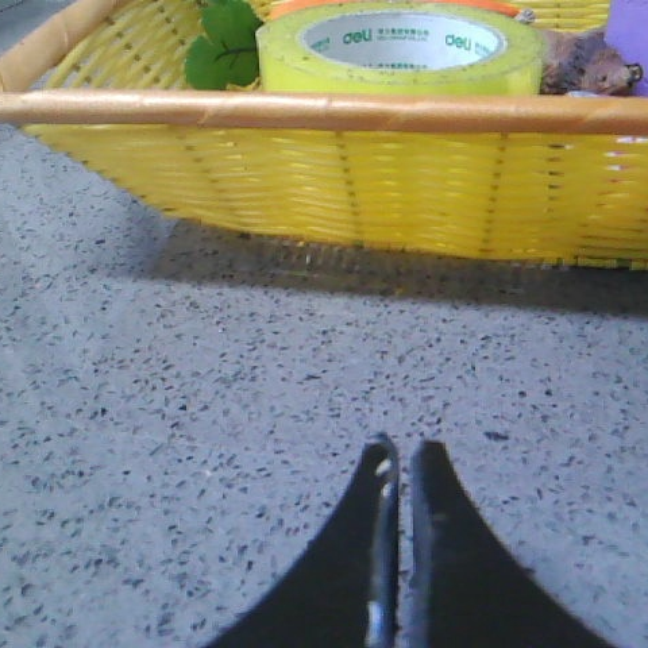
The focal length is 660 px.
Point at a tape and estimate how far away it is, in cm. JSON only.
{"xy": [384, 47], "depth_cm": 30.2}
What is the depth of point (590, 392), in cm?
18.9
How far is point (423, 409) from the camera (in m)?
0.184
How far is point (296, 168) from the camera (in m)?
0.200
